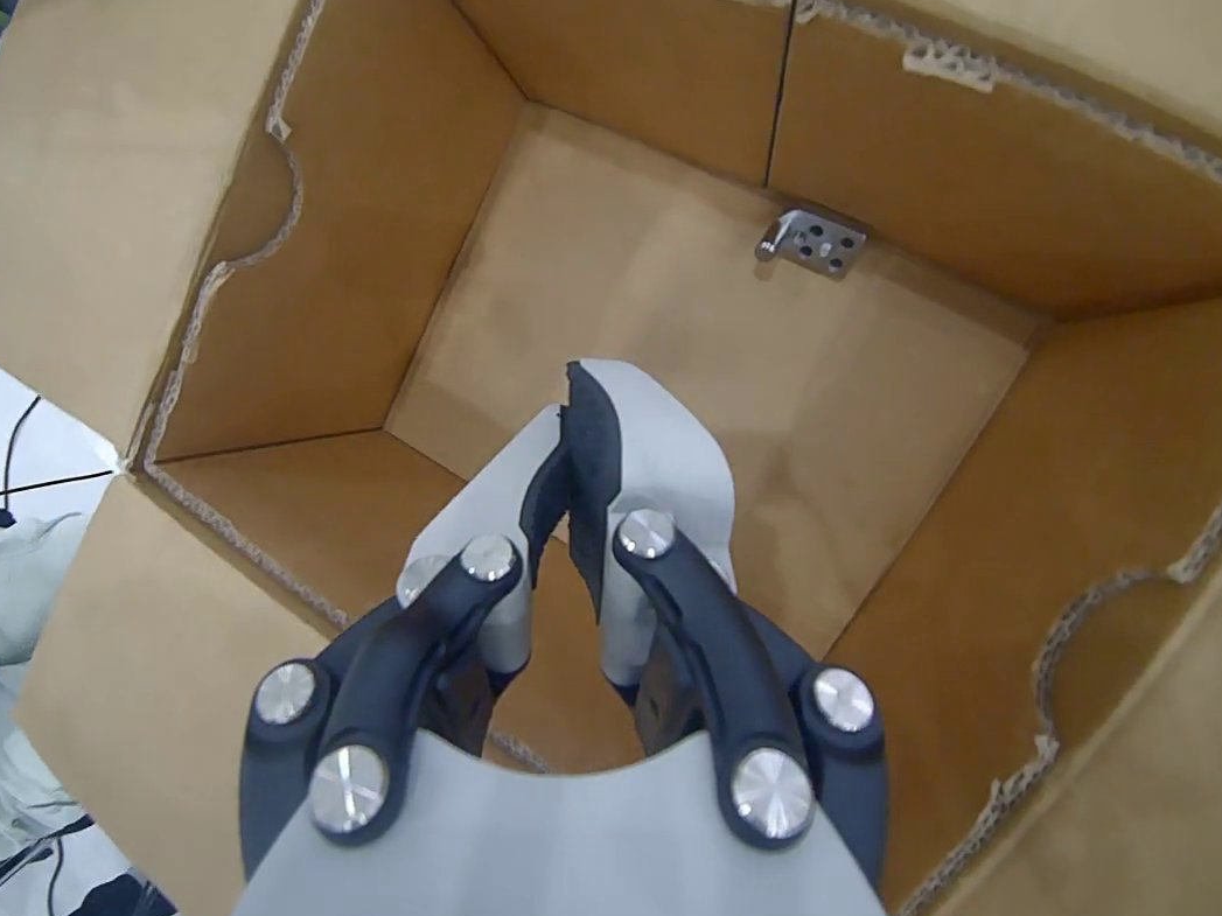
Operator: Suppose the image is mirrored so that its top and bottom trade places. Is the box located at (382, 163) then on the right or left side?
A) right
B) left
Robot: B
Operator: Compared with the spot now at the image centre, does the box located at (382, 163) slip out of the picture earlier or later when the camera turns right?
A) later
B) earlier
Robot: B
